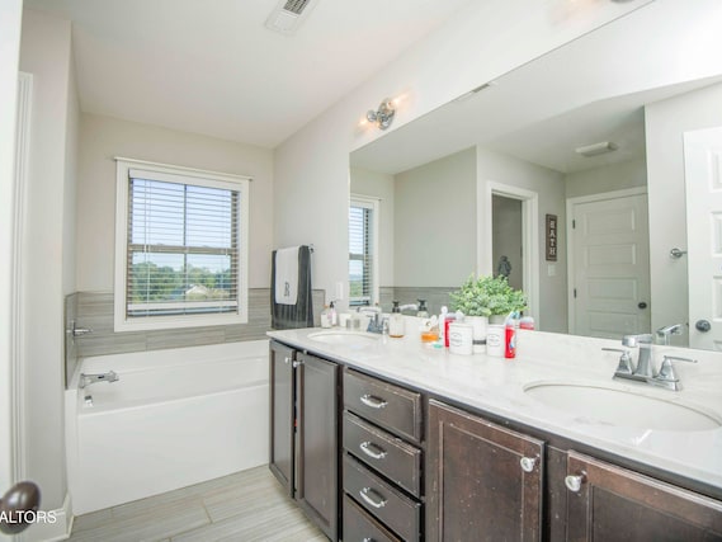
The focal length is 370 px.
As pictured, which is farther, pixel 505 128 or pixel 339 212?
pixel 339 212

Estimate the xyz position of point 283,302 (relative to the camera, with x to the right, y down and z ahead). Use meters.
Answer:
(-0.67, 0.27, 3.10)

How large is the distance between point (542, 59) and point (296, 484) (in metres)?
2.23

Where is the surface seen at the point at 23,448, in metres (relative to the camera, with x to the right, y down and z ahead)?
(-1.51, 0.79, 1.58)

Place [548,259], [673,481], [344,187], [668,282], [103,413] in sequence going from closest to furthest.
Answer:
[673,481] → [668,282] → [548,259] → [103,413] → [344,187]

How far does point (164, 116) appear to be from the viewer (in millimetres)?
2827

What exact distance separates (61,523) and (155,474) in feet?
1.47

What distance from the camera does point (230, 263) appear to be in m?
3.40

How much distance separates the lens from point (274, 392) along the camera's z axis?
2.17m

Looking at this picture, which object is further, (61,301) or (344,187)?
(344,187)

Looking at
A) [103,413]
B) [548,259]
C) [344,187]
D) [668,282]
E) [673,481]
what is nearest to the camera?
[673,481]

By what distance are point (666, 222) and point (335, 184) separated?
1899 mm

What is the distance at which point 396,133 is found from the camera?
2.10 metres

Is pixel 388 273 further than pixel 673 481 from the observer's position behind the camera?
Yes

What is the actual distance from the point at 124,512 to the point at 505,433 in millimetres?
2106

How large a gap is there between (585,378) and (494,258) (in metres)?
0.66

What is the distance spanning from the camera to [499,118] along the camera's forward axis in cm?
166

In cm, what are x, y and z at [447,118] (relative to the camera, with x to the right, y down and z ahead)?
(42, -75, 183)

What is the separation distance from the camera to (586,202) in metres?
1.38

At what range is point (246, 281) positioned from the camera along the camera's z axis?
3.43 metres

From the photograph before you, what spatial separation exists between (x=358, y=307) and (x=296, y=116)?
1596 mm

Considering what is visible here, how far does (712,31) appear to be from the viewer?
1.07 metres

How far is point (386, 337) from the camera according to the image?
2.08 m
